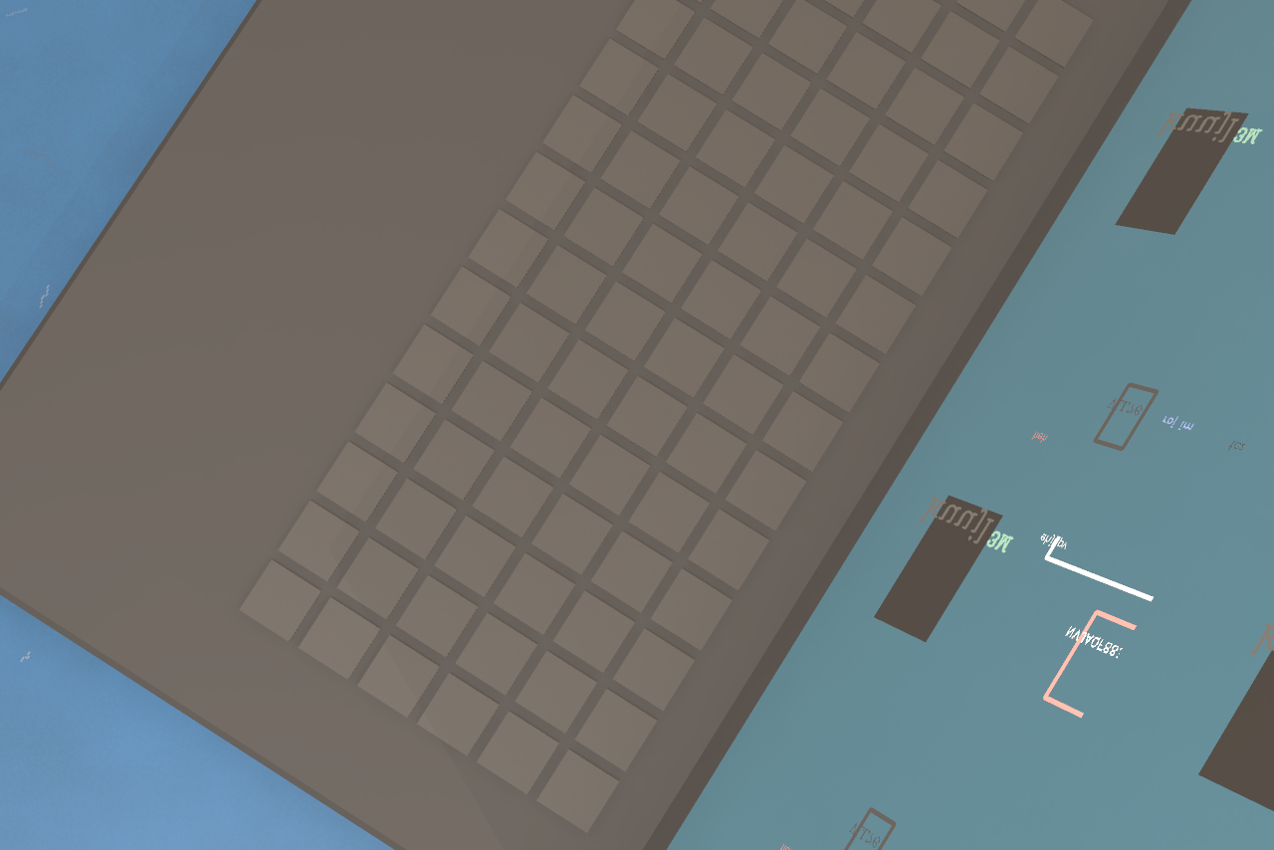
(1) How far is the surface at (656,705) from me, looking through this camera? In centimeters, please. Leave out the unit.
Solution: 56.7
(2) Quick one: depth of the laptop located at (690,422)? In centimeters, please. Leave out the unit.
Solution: 57.7
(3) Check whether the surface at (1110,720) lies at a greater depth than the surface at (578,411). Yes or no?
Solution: No
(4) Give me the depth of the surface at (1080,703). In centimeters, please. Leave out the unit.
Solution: 47.3
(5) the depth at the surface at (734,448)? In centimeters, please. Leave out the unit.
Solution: 57.5
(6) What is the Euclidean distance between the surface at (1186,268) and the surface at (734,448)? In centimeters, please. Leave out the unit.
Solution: 12.9
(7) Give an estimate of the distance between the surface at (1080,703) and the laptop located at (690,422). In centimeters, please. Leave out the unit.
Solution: 14.8
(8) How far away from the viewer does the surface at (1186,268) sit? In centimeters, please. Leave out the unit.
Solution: 52.4
